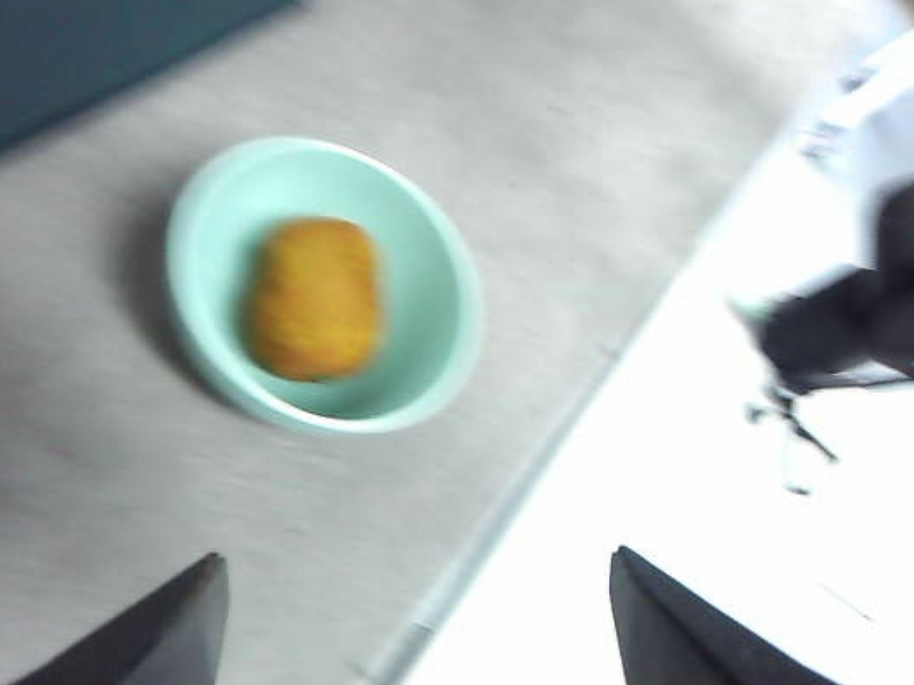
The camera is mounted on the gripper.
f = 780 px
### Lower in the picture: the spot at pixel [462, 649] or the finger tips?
the spot at pixel [462, 649]

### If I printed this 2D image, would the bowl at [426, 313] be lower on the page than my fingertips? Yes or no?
no

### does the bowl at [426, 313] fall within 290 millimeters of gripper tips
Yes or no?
yes

